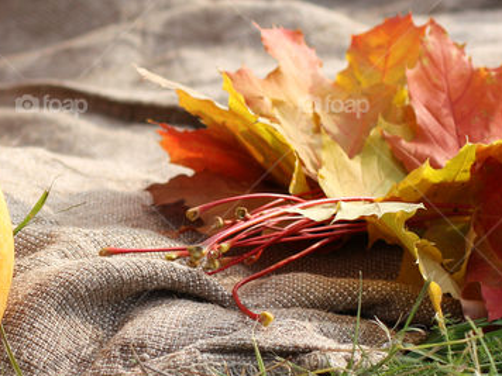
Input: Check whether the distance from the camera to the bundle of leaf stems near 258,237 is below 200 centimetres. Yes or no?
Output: yes
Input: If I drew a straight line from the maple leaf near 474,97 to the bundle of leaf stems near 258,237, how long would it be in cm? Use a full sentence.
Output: Measured point to point, the maple leaf near 474,97 and the bundle of leaf stems near 258,237 are 13.6 centimetres apart.
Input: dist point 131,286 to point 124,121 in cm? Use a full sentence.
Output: The 3D distance between point 131,286 and point 124,121 comes to 33.4 centimetres.
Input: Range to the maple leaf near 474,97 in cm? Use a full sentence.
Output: The distance from the camera to the maple leaf near 474,97 is 92.1 centimetres.
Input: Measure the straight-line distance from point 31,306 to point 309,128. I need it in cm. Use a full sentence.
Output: From point 31,306 to point 309,128 it is 19.0 centimetres.
